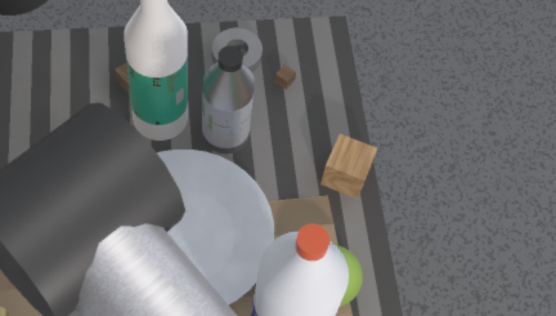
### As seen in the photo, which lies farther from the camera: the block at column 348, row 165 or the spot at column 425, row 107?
The spot at column 425, row 107

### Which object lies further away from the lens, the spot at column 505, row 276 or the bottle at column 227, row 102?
The spot at column 505, row 276

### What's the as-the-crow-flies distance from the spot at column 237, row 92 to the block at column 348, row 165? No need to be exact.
18 cm

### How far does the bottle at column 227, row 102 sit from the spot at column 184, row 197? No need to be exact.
15 cm

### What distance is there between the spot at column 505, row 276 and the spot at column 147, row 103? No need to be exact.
114 cm

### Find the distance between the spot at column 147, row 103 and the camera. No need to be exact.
112 cm

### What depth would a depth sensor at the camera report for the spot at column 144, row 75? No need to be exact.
107 cm

